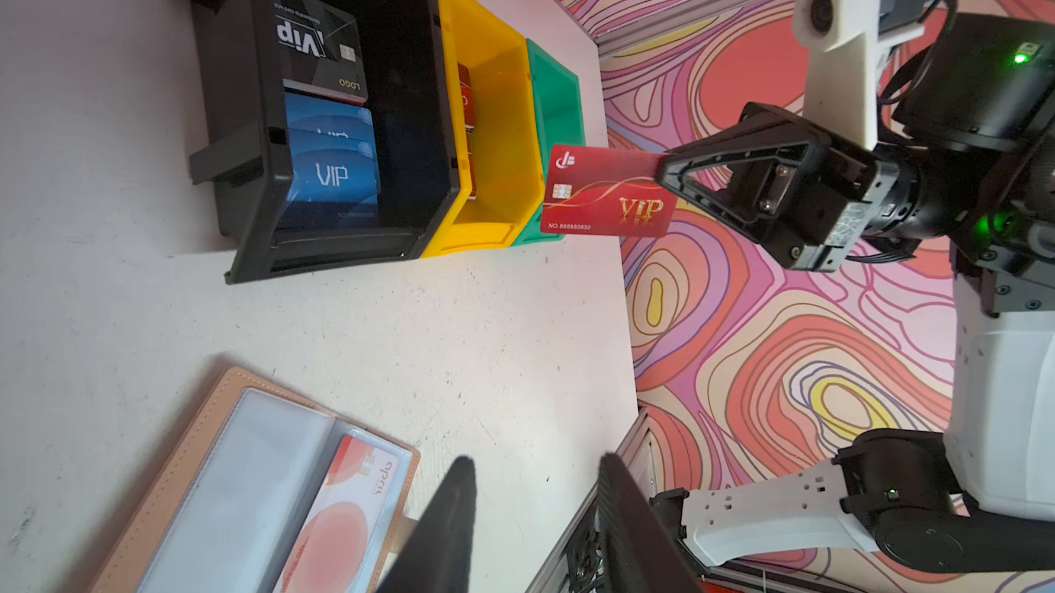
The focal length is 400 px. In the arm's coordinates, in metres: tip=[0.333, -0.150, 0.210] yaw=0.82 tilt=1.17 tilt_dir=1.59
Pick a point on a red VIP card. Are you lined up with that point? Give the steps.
Red VIP card: at (606, 196)
Spot straight below the gripper: (176, 418)
Error right in the picture ≈ 0.126 m
Error up in the picture ≈ 0.114 m
Picture right, in the arm's axes = (cos(yaw), sin(yaw)) = (cos(0.82), sin(0.82)) = (0.682, 0.731)
Picture up, in the arm's axes = (-sin(yaw), cos(yaw)) = (-0.731, 0.682)
Move = error right × picture right + error up × picture up = 0.126 × (0.682, 0.731) + 0.114 × (-0.731, 0.682) = (0.003, 0.170) m
Target = tip + move = (0.333, -0.150) + (0.003, 0.170) = (0.336, 0.020) m
Distance to move = √(0.003² + 0.170²) = 0.170 m
Lined up (within 0.02 m)? 0.170 ≥ 0.02, so no
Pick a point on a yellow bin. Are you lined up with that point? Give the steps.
Yellow bin: at (504, 198)
Spot straight below the gripper: (176, 418)
Error right in the picture ≈ 0.212 m
Error up in the picture ≈ 0.166 m
Picture right, in the arm's axes = (cos(yaw), sin(yaw)) = (cos(0.82), sin(0.82)) = (0.682, 0.731)
Picture up, in the arm's axes = (-sin(yaw), cos(yaw)) = (-0.731, 0.682)
Move = error right × picture right + error up × picture up = 0.212 × (0.682, 0.731) + 0.166 × (-0.731, 0.682) = (0.023, 0.268) m
Target = tip + move = (0.333, -0.150) + (0.023, 0.268) = (0.356, 0.118) m
Distance to move = √(0.023² + 0.268²) = 0.269 m
Lined up (within 0.02 m)? 0.269 ≥ 0.02, so no
